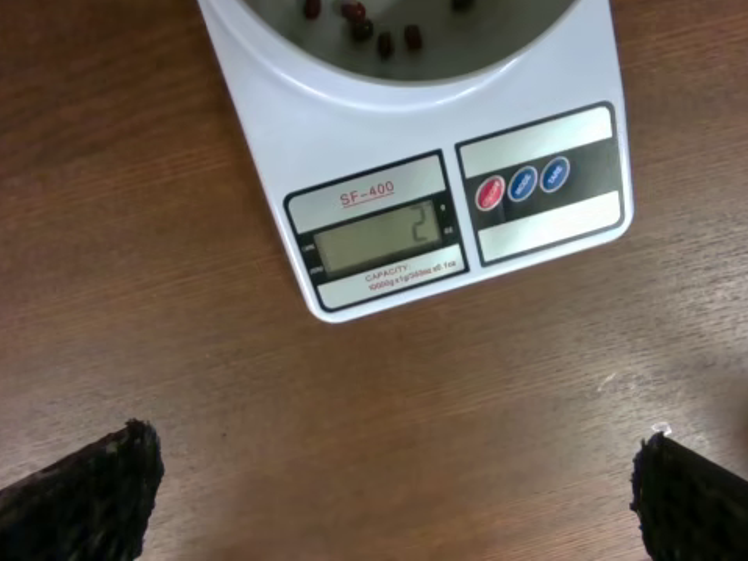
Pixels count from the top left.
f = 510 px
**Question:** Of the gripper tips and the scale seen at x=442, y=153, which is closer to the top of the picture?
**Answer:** the scale seen at x=442, y=153

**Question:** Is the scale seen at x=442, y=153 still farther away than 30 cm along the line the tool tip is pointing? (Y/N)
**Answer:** N

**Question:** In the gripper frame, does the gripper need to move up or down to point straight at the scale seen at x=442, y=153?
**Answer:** up

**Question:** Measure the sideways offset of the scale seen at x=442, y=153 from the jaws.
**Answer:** right 15 mm

